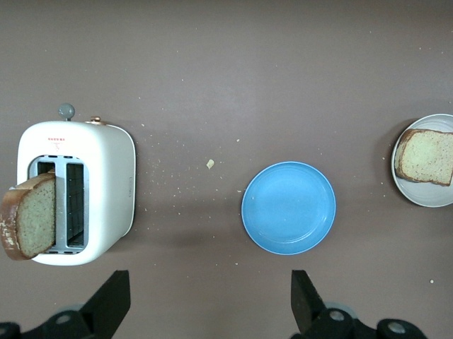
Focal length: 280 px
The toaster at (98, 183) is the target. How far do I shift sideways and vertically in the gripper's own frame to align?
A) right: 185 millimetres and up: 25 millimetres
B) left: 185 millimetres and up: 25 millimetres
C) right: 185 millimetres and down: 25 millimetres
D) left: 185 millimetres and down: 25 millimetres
B) left: 185 millimetres and up: 25 millimetres
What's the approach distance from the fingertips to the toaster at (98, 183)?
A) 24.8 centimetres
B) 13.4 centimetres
A) 24.8 centimetres
